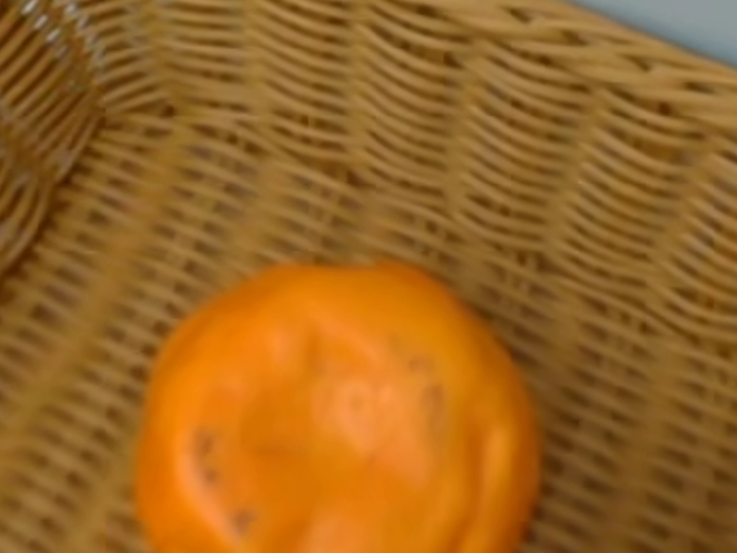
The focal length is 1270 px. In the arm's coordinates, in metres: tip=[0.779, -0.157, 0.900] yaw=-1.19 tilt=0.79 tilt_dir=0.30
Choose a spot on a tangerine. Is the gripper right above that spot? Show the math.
Tangerine: at (334, 429)
Where the gripper would land: (358, 506)
Offset right in the picture ~ -0.004 m
Offset up in the picture ~ 0.012 m
Picture right, in the arm's axes = (cos(yaw), sin(yaw)) = (cos(-1.19), sin(-1.19)) = (0.372, -0.928)
Picture up, in the arm's axes = (-sin(yaw), cos(yaw)) = (0.928, 0.372)
Move = offset right * picture right + offset up * picture up = -0.004 * (0.372, -0.928) + 0.012 * (0.928, 0.372) = (0.010, 0.008) m
Target = tip + move = (0.779, -0.157) + (0.010, 0.008) = (0.789, -0.149) m
Distance to move = sqrt(0.010**2 + 0.008**2) = 0.013 m
Lined up (within 0.02 m)? 0.013 < 0.02, so yes
